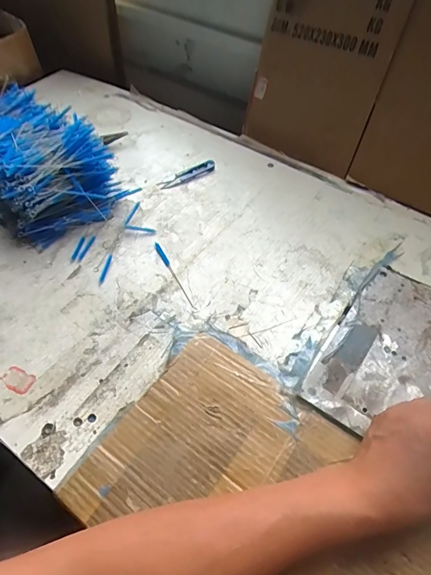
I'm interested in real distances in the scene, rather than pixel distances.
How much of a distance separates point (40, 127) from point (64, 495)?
1.620 ft

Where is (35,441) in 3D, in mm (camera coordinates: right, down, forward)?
(-182, 156, 398)

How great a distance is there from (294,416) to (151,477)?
0.511ft

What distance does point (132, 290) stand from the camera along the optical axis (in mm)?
516

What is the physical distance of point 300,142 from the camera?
2.332ft

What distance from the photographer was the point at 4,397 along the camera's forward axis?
1.403ft

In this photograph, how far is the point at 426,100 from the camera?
57.6 cm

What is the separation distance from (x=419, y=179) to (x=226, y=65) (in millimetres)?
497

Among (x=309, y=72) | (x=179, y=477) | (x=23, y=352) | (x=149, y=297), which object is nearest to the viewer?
(x=179, y=477)

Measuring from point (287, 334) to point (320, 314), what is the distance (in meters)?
0.053

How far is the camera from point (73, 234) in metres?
0.570

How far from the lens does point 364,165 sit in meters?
0.650

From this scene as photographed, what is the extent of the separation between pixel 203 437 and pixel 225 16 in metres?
0.770

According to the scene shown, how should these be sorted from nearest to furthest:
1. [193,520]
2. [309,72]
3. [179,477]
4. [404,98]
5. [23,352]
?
[193,520], [179,477], [23,352], [404,98], [309,72]

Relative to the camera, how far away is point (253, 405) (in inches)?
16.58

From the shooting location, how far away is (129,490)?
0.372 metres

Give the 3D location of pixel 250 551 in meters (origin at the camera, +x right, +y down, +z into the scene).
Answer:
(0.026, 0.199, 0.297)

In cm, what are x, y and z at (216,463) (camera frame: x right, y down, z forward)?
(0.1, 17.2, 38.7)

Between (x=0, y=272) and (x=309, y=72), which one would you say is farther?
(x=309, y=72)

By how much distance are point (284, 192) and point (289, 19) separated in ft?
0.919

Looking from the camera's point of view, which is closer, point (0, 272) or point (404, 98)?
point (0, 272)

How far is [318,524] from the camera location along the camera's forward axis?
1.026 ft

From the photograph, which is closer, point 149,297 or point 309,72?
point 149,297
